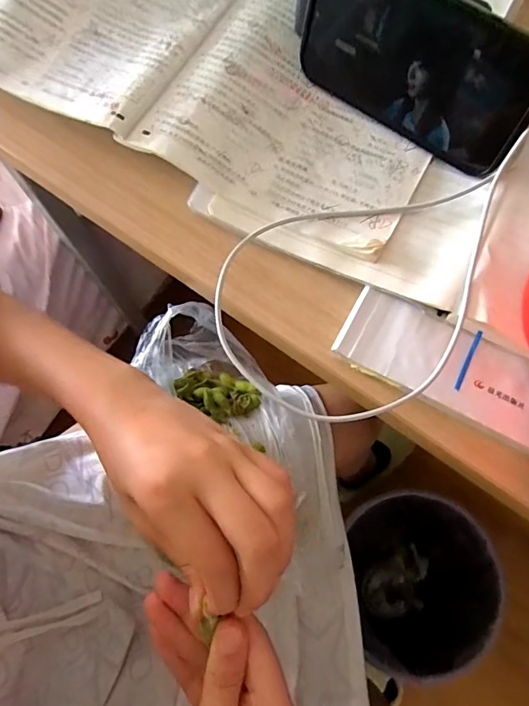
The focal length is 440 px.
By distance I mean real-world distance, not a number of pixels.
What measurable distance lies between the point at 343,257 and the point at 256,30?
0.197 meters

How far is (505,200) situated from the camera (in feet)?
0.988

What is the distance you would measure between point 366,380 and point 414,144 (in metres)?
0.182

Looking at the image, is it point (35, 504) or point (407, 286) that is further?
point (35, 504)

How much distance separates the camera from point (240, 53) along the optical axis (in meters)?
0.349

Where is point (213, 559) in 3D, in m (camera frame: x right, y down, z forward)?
(-0.021, 0.089, 0.189)

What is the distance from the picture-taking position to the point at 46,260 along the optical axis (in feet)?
2.084

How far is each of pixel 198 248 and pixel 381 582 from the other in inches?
28.59

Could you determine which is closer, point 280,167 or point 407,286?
point 407,286

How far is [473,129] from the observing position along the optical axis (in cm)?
29.9

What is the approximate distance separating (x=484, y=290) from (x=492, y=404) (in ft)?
0.239

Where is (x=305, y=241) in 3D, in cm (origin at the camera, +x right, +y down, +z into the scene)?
(3.1, -7.6, 31.2)

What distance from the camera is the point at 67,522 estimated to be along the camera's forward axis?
0.437 metres

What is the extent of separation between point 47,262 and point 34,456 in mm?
291

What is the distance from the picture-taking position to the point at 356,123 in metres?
0.340

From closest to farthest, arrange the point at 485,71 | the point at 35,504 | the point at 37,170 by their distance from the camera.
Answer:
1. the point at 485,71
2. the point at 37,170
3. the point at 35,504

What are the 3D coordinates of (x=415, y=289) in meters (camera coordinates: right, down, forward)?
(0.101, -0.041, 0.288)

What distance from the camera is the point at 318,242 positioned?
0.311m

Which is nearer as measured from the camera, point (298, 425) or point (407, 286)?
point (407, 286)

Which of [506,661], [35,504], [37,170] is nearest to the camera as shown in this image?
[37,170]

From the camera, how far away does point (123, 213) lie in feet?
1.113

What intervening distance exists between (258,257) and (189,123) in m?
0.108

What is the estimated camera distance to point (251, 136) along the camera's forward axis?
33.4 cm
